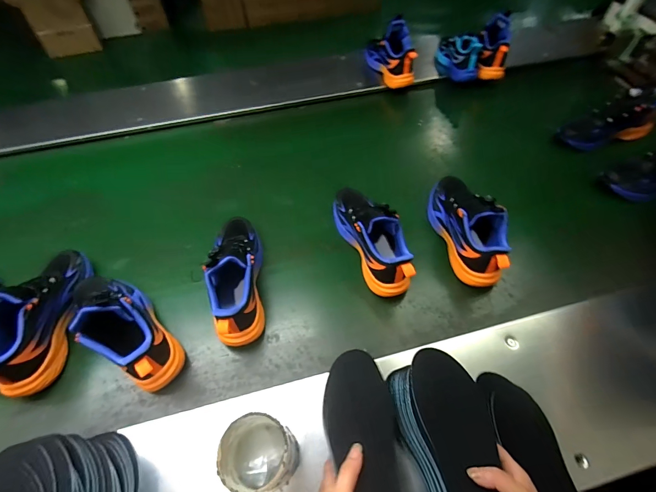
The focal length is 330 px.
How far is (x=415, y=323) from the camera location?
24.14 inches

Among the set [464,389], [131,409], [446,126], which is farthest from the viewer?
[446,126]

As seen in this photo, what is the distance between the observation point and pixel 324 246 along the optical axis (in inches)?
28.74

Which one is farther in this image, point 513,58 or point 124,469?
point 513,58

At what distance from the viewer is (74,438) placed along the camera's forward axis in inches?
16.55

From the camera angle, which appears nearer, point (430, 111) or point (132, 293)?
point (132, 293)

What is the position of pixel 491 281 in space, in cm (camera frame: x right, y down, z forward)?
(30.8, 6.7, 62.9)

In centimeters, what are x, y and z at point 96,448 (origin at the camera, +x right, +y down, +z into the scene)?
(-30.0, 26.3, 43.2)

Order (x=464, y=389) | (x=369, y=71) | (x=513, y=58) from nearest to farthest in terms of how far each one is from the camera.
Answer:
(x=464, y=389), (x=369, y=71), (x=513, y=58)

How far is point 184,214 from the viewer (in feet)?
2.667

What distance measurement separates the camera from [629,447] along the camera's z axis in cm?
77.4

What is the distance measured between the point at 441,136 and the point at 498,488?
2.990 ft

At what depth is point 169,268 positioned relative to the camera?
70.9 cm

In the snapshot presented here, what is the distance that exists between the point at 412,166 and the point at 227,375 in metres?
0.855

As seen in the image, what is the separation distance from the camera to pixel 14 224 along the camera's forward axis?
30.99 inches

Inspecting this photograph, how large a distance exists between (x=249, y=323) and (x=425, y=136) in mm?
805

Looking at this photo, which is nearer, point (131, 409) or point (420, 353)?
point (420, 353)

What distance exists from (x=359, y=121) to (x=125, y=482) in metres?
1.076

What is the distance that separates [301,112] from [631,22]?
1335 mm

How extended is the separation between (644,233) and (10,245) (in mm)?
1580

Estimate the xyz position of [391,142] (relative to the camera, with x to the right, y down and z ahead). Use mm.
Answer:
(214, -349, 1122)

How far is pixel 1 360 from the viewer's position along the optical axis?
495 millimetres

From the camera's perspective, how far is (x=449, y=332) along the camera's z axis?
607 mm
